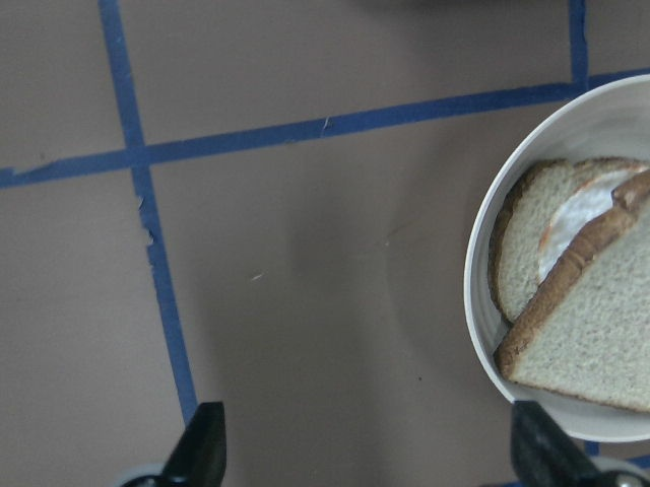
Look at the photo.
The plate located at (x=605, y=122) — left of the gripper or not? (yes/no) No.
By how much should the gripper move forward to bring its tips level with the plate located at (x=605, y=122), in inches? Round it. 4
